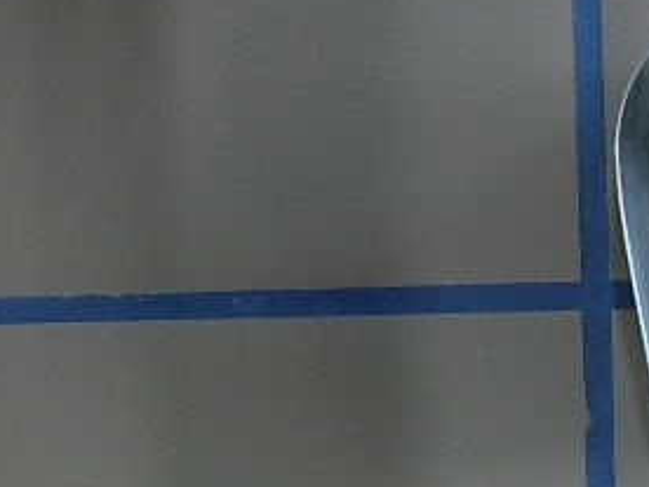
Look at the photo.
Query: What distance is the spot at <292, 139> from the camera at in centimeters?
Result: 39.1 cm.
Query: Depth to the spot at <97, 485>, please. In centimeters, please.
Result: 39.6 cm.
Query: please estimate depth for the spot at <450, 419>
In centimeters, please.
Result: 37.8 cm.
Query: distance from camera to the spot at <163, 438> in centimeters?
Result: 39.3 cm.
Query: Checking: how far is the spot at <469, 307> from my camera right now in centimeters?
Result: 37.9 cm.
